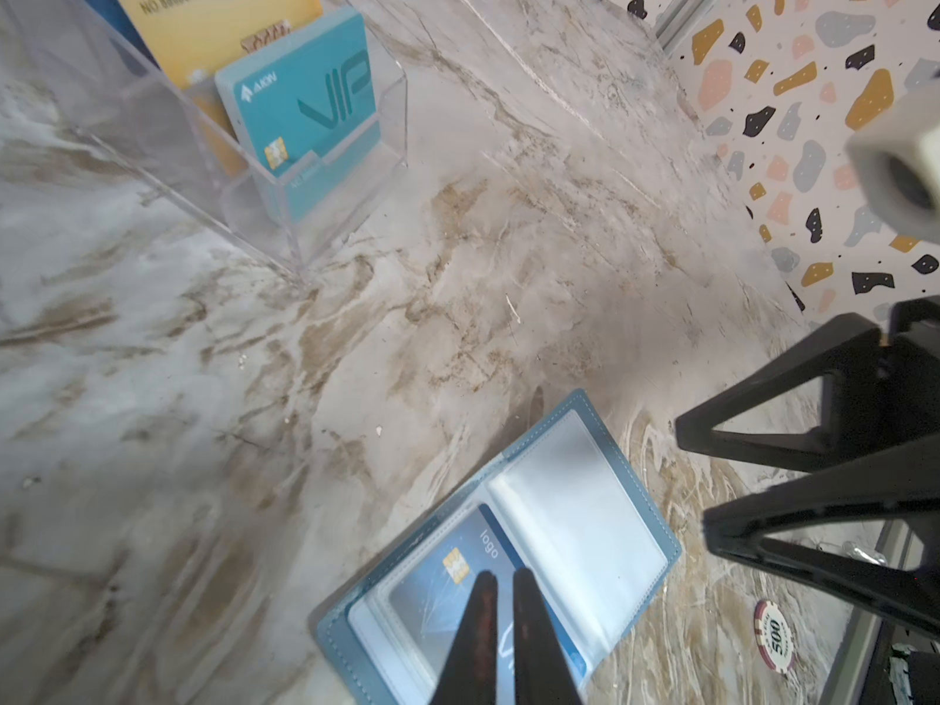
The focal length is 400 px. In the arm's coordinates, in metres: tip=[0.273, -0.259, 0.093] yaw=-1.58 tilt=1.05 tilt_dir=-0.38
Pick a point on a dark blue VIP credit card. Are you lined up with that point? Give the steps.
Dark blue VIP credit card: pixel (431, 593)
Where the gripper would land if it went straight down: (398, 598)
Gap right in the image ≈ 0.013 m
Gap up in the image ≈ 0.001 m
Image right, in the arm's axes = (cos(yaw), sin(yaw)) = (cos(-1.58), sin(-1.58)) = (-0.009, -1.000)
Image up, in the arm's axes = (-sin(yaw), cos(yaw)) = (1.000, -0.009)
Move = gap right * image right + gap up * image up = 0.013 * (-0.009, -1.000) + 0.001 * (1.000, -0.009) = (0.001, -0.013) m
Goal = tip + move = (0.273, -0.259) + (0.001, -0.013) = (0.274, -0.272) m
Distance to move = sqrt(0.001^2 + (-0.013)^2) = 0.013 m
Lined up (within 0.02 m)? 0.013 < 0.02, so yes
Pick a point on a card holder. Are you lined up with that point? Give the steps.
Card holder: pixel (560, 493)
Where the gripper would land if it went straight down: (398, 598)
Gap right in the image ≈ 0.078 m
Gap up in the image ≈ 0.043 m
Image right, in the arm's axes = (cos(yaw), sin(yaw)) = (cos(-1.58), sin(-1.58)) = (-0.009, -1.000)
Image up, in the arm's axes = (-sin(yaw), cos(yaw)) = (1.000, -0.009)
Move = gap right * image right + gap up * image up = 0.078 * (-0.009, -1.000) + 0.043 * (1.000, -0.009) = (0.042, -0.078) m
Goal = tip + move = (0.273, -0.259) + (0.042, -0.078) = (0.315, -0.337) m
Distance to move = sqrt(0.042^2 + (-0.078)^2) = 0.089 m
Lined up (within 0.02 m)? 0.089 >= 0.02, so no
